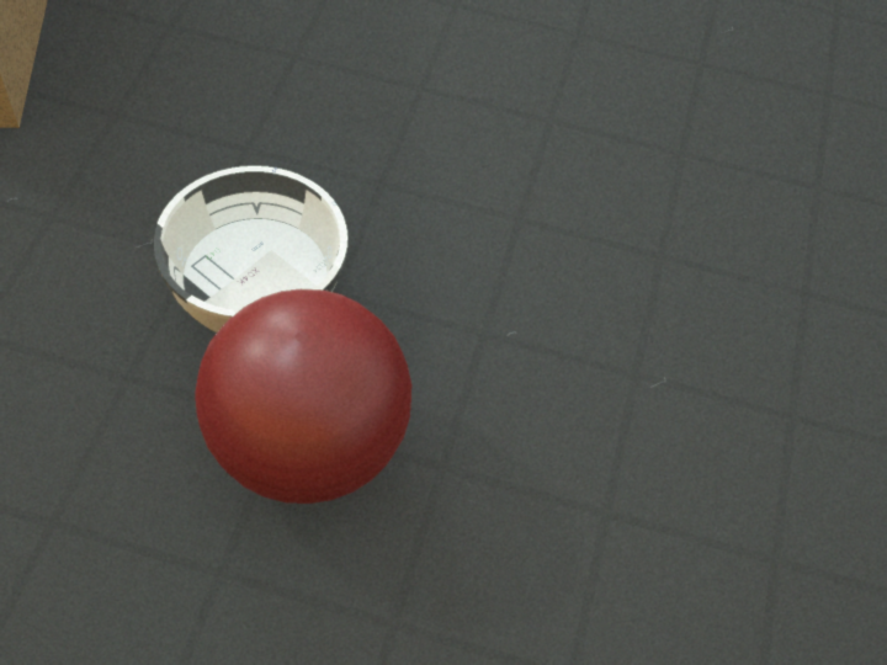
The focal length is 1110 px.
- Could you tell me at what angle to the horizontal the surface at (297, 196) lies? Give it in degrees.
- ~79°
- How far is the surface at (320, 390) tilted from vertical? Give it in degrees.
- ~60°
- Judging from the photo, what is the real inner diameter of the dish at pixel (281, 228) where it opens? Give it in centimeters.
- ~5.3 centimeters
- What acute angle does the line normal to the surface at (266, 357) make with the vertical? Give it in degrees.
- ~23°
